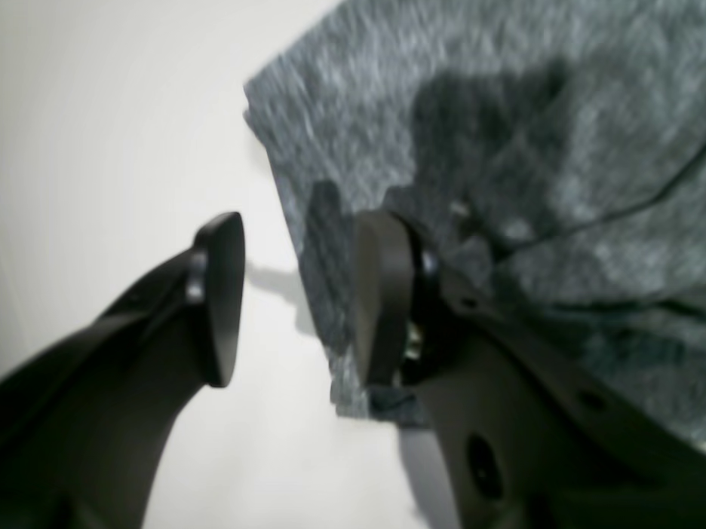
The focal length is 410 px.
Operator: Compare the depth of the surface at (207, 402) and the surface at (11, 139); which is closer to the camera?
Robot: The surface at (207, 402).
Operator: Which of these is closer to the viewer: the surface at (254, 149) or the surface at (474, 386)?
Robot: The surface at (474, 386).
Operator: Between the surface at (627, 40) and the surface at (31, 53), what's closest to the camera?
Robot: The surface at (627, 40).
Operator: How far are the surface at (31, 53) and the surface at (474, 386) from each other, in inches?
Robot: 16.6 inches.
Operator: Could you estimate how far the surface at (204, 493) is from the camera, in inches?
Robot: 11.1 inches.
